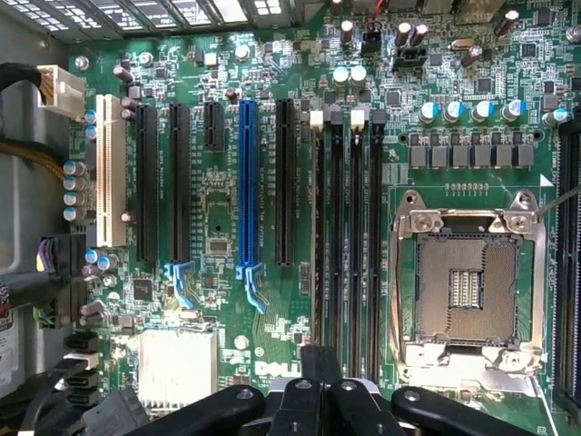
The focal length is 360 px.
(1) If one sentence says the uncovered cpu socket is not left of centre and another says the uncovered cpu socket is not right of centre, which sentence is wrong, the first or the second?
Solution: the second
(2) Bucketing x into two bins where bin 0 is the right half, which does the uncovered cpu socket fall in, column 0 or column 1?
Solution: column 0
(3) Pushing the green motherboard @ [384, 193] rightward: does that bring it nearer the image centre?
Solution: no
